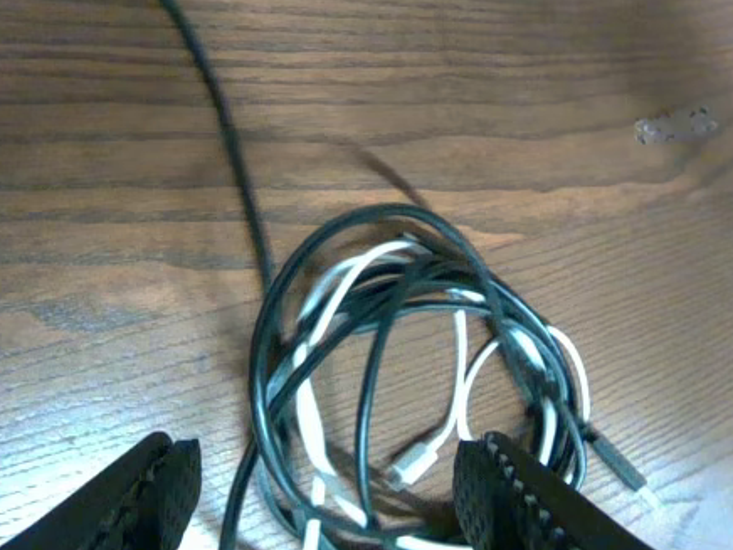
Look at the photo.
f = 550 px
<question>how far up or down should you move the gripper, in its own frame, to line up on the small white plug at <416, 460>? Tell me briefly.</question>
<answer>It's 10.2 centimeters down.</answer>
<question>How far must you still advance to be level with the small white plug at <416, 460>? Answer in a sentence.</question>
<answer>Counting only the direction the gripper points, the small white plug at <416, 460> is ahead of the jaw tips by 10.4 centimeters.</answer>
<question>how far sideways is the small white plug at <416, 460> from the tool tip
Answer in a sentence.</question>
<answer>Measured sideways from the fingers, the position of the small white plug at <416, 460> is 3.8 centimeters to the right.</answer>
